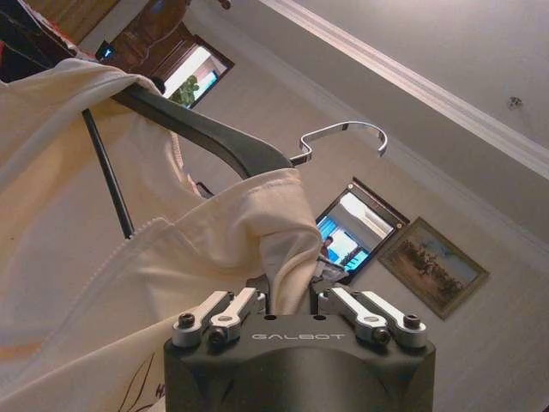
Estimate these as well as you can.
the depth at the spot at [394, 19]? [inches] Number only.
94.6
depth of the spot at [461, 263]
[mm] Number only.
3199
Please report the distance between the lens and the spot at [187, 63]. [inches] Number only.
197.7
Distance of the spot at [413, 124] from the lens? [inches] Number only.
122.3
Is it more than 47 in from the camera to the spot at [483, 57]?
yes
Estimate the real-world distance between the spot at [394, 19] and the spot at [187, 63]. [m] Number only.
3.479
